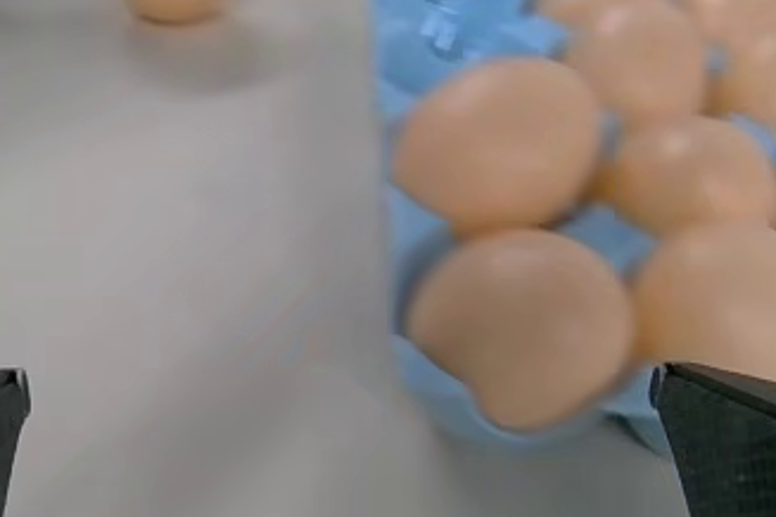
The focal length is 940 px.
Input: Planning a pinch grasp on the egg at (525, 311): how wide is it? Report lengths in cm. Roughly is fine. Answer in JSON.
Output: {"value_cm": 4}
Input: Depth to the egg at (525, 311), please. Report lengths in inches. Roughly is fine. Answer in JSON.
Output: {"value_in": 7}
